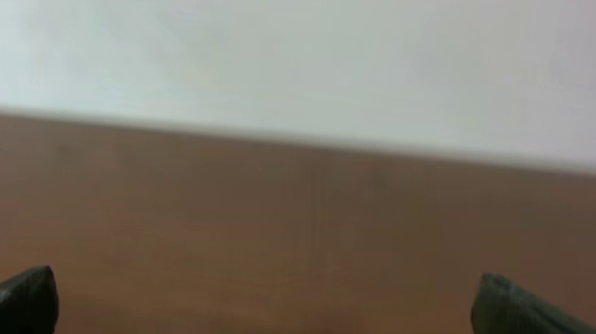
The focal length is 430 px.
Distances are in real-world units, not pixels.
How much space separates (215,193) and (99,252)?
147 millimetres

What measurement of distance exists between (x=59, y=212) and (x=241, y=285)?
0.719 feet

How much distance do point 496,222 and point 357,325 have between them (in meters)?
0.240

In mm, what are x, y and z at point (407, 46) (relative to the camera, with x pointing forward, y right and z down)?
(567, 143, -160)

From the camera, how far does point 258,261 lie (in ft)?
1.303

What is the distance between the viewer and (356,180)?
1.810 ft

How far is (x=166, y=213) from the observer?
448 mm

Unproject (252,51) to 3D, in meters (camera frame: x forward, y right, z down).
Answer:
(0.582, -0.063, -0.161)

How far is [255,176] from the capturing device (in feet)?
1.766

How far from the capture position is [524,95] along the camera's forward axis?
589mm

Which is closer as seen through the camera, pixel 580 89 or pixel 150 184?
pixel 150 184

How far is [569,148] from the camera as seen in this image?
61.9 cm

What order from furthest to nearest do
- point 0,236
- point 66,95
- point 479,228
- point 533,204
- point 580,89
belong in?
point 66,95 → point 580,89 → point 533,204 → point 479,228 → point 0,236

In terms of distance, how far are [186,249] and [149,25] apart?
0.343 m

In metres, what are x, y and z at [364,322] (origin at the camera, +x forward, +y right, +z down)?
(0.345, 0.052, 0.124)

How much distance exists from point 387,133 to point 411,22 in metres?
0.157

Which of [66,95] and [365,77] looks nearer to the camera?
[365,77]

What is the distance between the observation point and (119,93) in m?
0.622

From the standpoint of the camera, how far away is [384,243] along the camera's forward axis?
0.439 m

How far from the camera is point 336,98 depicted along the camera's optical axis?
60.6 cm

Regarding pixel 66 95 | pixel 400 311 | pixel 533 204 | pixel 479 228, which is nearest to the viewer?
pixel 400 311

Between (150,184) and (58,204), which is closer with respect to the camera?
(58,204)

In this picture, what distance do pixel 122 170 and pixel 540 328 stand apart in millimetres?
518
